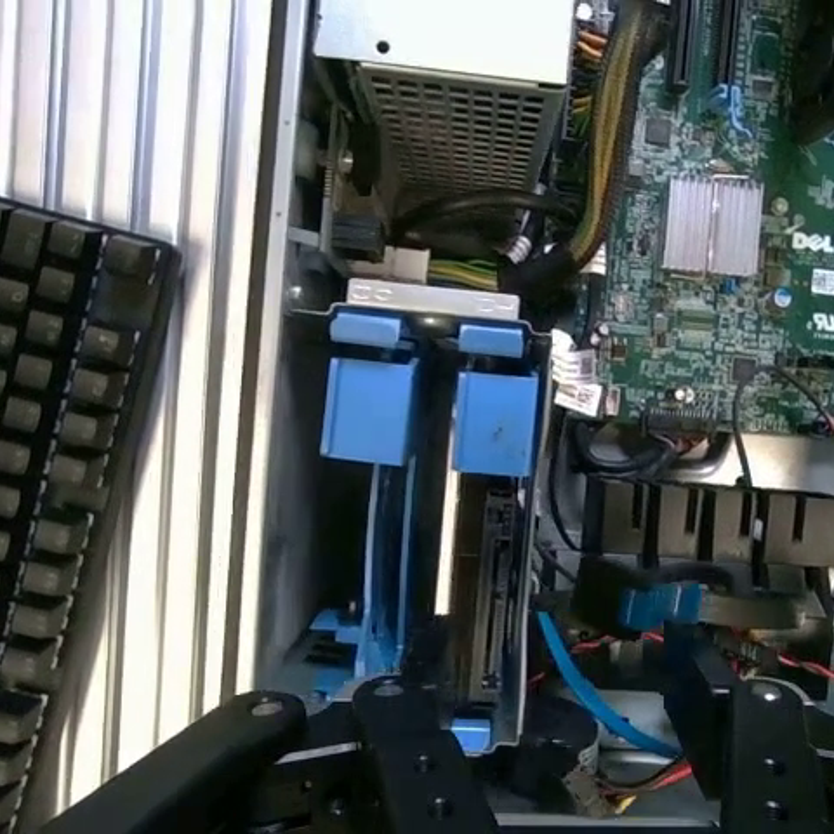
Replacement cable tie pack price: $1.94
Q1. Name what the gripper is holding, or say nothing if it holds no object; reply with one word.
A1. Nothing

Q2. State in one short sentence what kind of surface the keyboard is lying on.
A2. The keyboard is lying on a ridged, silvery metallic surface.

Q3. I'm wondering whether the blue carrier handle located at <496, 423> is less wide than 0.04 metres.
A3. Yes

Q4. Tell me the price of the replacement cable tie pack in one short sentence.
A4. The replacement cable tie pack costs $1.94.

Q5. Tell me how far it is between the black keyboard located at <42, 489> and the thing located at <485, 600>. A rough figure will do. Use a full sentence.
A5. The thing located at <485, 600> lies at a distance from the black keyboard located at <42, 489> of about 0.23 metres.

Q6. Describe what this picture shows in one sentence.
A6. A view from above shows an open computer case with a green circuit board, cables and blue plastic drive carriers, with a black keyboard to the left and black gripper parts along the bottom edge.

